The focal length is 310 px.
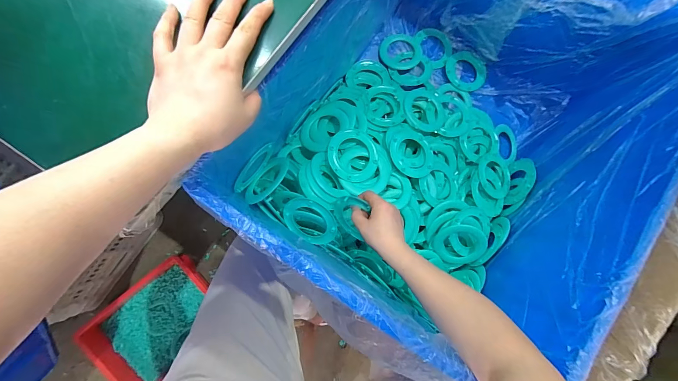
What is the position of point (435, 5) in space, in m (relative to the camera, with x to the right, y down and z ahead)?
(0.236, -0.455, 0.766)

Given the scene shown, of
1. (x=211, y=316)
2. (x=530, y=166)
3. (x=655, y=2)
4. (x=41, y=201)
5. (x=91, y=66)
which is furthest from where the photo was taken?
(x=530, y=166)

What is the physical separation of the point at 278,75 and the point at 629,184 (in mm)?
544

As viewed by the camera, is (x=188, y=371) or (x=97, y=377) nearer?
(x=188, y=371)

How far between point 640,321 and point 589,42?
524 millimetres

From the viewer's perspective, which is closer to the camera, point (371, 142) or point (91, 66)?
point (91, 66)

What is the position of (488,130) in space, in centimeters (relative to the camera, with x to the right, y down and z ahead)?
(35.7, -14.3, 74.5)

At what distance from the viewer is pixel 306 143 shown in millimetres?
664

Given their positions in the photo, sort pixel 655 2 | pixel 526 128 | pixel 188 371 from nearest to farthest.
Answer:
1. pixel 188 371
2. pixel 655 2
3. pixel 526 128

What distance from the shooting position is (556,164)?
66.9 centimetres

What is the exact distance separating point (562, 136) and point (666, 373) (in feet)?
1.937

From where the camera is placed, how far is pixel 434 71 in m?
0.801

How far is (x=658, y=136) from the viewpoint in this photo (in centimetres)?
48.7

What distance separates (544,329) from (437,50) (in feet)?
2.198

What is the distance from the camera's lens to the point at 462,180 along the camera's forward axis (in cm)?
71.7

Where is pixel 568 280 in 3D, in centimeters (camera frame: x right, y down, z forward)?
(34.0, 13.4, 46.3)

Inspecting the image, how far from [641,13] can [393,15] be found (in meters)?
0.477

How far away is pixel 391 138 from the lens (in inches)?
26.09

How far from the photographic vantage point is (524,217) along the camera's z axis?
64.2 cm

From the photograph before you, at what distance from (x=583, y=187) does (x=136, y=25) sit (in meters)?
0.696

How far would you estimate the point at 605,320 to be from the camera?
15.27 inches

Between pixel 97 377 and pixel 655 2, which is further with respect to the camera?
pixel 97 377

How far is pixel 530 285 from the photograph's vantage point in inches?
20.70
